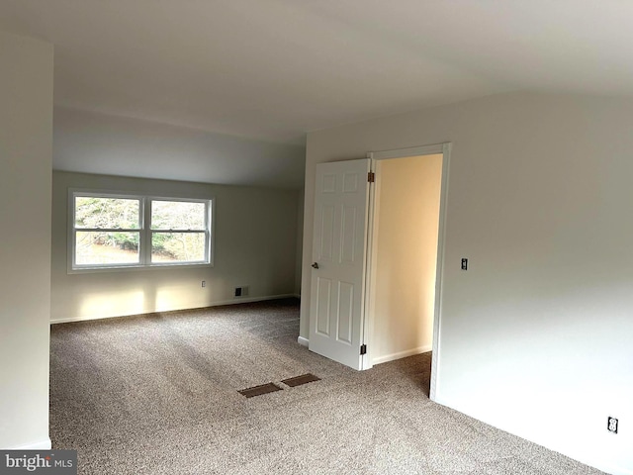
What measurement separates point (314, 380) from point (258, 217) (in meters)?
3.88

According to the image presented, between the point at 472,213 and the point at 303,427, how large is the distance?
1.94 metres

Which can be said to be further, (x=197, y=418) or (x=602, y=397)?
(x=197, y=418)

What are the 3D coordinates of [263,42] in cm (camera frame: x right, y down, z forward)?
(-28, -102, 225)

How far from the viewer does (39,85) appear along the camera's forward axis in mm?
2367

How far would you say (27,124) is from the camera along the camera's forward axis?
7.70 feet

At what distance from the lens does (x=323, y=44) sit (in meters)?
2.25

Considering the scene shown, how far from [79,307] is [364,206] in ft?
13.3

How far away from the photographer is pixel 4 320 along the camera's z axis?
7.63ft

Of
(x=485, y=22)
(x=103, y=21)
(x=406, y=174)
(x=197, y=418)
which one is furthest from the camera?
(x=406, y=174)

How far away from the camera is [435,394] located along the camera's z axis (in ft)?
11.3

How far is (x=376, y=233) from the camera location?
4.09 meters

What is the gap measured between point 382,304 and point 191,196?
11.8ft

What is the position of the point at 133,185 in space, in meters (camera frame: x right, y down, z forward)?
(-2.52, -0.71, 5.92)

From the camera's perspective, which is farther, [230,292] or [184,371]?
[230,292]

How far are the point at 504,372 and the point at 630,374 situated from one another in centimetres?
75

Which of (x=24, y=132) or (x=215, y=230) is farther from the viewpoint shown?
(x=215, y=230)

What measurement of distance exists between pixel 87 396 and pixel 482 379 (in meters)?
2.96

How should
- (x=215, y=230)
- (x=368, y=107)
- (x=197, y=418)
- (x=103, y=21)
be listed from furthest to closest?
(x=215, y=230) > (x=368, y=107) > (x=197, y=418) > (x=103, y=21)

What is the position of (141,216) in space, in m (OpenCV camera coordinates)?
(-2.47, -0.30, 6.10)

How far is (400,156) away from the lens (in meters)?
3.77

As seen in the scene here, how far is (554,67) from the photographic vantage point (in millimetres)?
2217

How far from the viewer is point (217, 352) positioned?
175 inches
